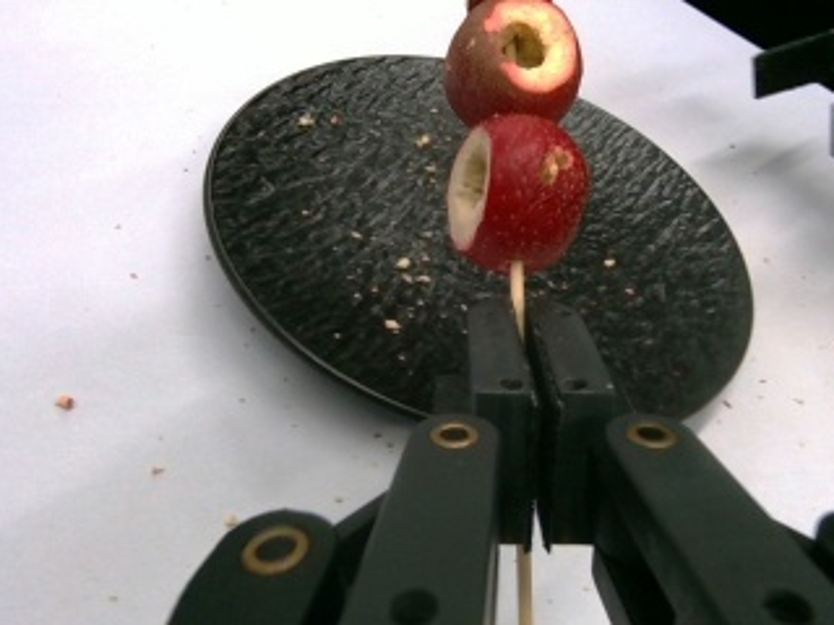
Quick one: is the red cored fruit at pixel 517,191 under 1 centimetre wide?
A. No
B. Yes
A
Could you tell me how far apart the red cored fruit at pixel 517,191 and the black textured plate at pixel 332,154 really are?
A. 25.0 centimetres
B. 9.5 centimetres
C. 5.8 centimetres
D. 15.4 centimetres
D
